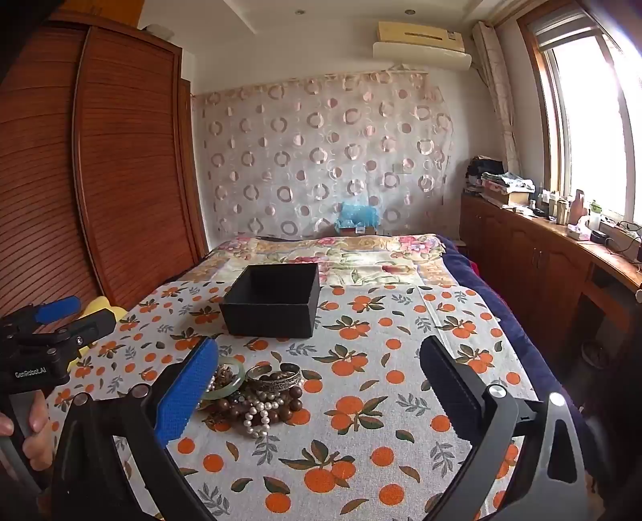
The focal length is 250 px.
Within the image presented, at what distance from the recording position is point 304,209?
217.2 centimetres

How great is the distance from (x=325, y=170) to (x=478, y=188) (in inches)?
52.77

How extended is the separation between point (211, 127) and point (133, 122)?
52.62 inches

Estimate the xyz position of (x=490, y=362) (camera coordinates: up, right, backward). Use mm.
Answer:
(-116, 216, -243)

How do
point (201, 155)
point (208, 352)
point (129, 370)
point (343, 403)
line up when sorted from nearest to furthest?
point (208, 352) < point (343, 403) < point (129, 370) < point (201, 155)

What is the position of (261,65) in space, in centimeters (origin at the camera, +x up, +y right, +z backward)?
(188.3, -53.2, -164.8)

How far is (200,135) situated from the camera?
193.6cm

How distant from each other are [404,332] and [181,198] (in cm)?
138.5

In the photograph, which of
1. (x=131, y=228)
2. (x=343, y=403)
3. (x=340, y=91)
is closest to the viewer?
(x=343, y=403)

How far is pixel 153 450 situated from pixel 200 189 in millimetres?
2558

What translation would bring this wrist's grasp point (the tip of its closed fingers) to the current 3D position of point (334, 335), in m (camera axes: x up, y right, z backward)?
(-0.053, 0.019, -0.203)

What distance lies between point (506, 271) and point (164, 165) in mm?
2170

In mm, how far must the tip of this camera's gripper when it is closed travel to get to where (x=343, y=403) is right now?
146

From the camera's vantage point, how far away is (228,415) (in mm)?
216

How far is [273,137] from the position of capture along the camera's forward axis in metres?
1.922

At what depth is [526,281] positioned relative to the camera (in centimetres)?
108.4

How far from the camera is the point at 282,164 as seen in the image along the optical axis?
202.2cm

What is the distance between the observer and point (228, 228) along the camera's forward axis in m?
2.312

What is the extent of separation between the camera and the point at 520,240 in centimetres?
113.9

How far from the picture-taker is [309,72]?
1.657 m

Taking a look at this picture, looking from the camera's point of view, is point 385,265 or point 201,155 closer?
point 385,265

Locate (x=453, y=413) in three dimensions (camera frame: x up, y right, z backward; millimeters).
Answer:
(-50, 47, -67)

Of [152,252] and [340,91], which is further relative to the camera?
[340,91]

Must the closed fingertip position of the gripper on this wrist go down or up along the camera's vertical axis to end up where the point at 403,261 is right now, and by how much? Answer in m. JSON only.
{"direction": "up", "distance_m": 0.080}

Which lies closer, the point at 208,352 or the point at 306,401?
the point at 208,352

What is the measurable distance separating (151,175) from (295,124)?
1346 mm

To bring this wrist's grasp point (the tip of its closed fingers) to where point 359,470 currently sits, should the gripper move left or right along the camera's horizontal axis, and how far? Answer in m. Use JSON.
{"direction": "right", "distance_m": 0.033}
